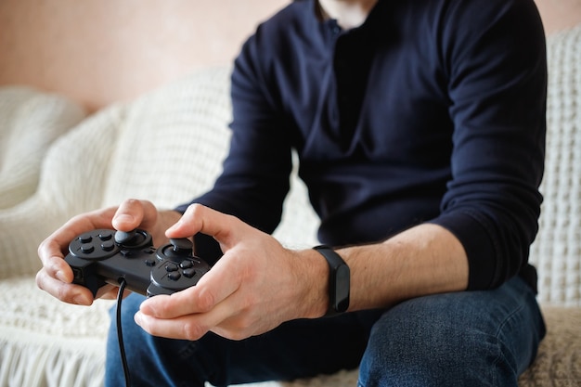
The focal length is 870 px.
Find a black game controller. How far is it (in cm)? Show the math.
Location: (134, 263)
Edges: (67, 255), (206, 270)
Span in the image = sqrt((206 - 67)^2 + (270 - 255)^2) = 140 px
Real span: about 13.3 cm
Depth = focal length * real span / span in the image = 870 * 13.3 / 140 = 82.7 cm
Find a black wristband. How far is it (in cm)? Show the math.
Location: (336, 280)
Edges: (329, 247), (342, 312)
Span in the image = sqrt((342 - 329)^2 + (312 - 247)^2) = 66 px
Real span: about 6.7 cm
Depth = focal length * real span / span in the image = 870 * 6.7 / 66 = 88.3 cm
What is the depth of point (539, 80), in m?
0.97
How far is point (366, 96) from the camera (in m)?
1.12
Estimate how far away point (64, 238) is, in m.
0.89
